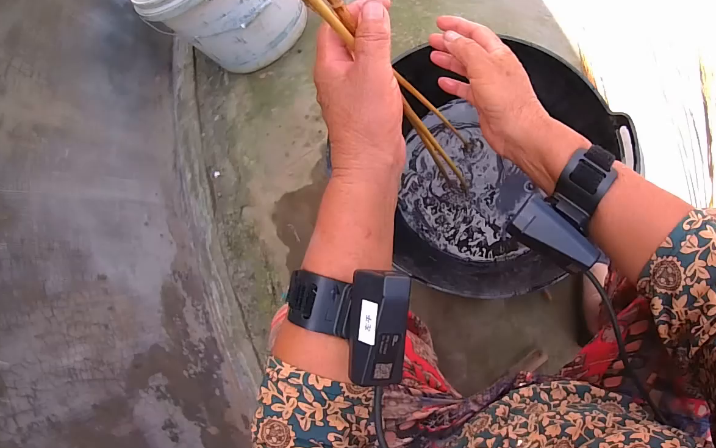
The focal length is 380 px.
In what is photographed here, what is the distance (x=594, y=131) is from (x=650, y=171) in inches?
10.15

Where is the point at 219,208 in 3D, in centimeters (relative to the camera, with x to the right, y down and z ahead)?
(-32.2, -4.4, 83.6)

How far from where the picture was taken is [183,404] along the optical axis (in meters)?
0.580

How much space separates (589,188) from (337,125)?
177 mm

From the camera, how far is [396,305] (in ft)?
0.667

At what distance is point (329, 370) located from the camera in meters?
0.232

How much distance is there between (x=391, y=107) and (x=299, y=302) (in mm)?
135

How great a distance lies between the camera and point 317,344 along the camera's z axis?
23.4cm

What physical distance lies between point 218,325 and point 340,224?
65.0cm

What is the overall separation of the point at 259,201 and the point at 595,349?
2.360 ft

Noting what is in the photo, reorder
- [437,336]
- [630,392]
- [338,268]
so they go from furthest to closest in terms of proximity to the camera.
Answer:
[437,336], [630,392], [338,268]

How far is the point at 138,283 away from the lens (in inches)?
23.84

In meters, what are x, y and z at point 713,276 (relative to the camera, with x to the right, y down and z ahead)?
(0.229, 0.023, 0.162)

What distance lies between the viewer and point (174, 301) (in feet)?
2.240

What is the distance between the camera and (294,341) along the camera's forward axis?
0.238 meters

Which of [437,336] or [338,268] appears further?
[437,336]

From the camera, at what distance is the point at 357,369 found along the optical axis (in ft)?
0.693

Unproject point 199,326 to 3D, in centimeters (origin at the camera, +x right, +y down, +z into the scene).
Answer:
(-33.8, 19.6, 71.4)

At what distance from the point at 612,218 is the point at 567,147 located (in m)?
0.063

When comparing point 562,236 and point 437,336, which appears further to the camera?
point 437,336

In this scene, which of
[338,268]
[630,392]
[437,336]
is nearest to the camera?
[338,268]

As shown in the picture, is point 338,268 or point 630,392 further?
point 630,392

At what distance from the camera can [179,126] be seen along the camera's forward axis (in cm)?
86.4
